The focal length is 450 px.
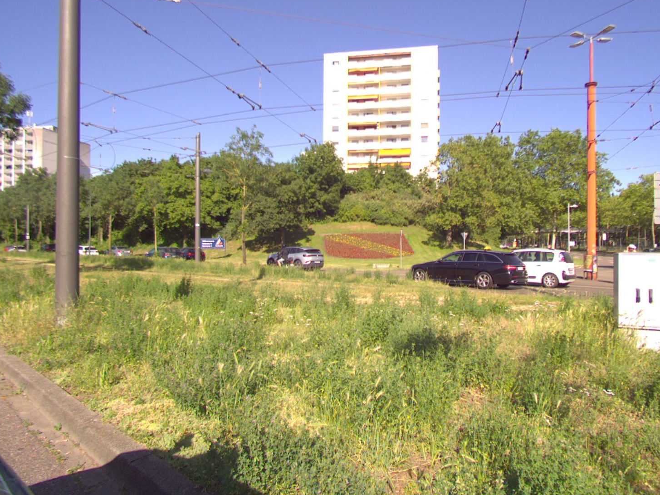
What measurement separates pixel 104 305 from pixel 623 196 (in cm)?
8709

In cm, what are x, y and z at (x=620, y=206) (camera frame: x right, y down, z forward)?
(5033, -689, 7623)

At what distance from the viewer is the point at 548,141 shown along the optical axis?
230 feet

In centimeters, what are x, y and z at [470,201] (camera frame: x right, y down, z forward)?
(1374, -437, 4365)

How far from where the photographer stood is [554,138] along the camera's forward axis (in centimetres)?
6840

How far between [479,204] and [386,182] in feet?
66.0

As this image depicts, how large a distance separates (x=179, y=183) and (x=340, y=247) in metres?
20.7

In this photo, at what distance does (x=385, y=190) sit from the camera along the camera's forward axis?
57.3 metres

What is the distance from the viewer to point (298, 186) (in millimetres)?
43894

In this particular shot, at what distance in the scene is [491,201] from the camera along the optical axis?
4394 centimetres

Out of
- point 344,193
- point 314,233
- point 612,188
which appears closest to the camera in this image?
point 314,233

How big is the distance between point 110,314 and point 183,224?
51.5m

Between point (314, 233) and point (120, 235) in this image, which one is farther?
point (120, 235)

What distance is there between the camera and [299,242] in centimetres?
4953

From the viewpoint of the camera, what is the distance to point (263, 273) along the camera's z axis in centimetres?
2013

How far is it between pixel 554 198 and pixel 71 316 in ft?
234

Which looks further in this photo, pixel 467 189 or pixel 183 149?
pixel 467 189

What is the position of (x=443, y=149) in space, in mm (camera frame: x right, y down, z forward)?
(11696, -9849, 45821)

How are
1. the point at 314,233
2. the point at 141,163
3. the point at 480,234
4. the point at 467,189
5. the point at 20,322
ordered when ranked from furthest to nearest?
the point at 141,163, the point at 314,233, the point at 480,234, the point at 467,189, the point at 20,322

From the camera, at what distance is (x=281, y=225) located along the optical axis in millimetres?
44288

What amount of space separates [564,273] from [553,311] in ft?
31.1

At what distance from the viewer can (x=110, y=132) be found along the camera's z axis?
1645cm
